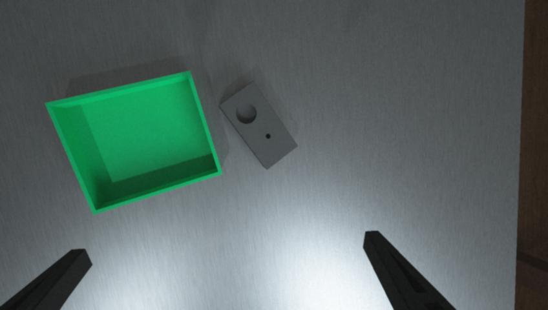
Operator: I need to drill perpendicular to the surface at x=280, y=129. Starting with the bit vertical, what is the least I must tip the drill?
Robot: 0°
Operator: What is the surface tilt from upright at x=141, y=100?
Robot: 90°
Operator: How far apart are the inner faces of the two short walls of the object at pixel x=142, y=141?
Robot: 9 centimetres
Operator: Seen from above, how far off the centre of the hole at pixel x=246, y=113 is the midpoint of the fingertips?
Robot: 6 centimetres
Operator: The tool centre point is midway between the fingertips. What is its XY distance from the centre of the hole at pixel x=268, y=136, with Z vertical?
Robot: 6 centimetres
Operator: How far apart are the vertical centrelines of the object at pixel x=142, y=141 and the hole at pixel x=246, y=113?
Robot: 8 centimetres
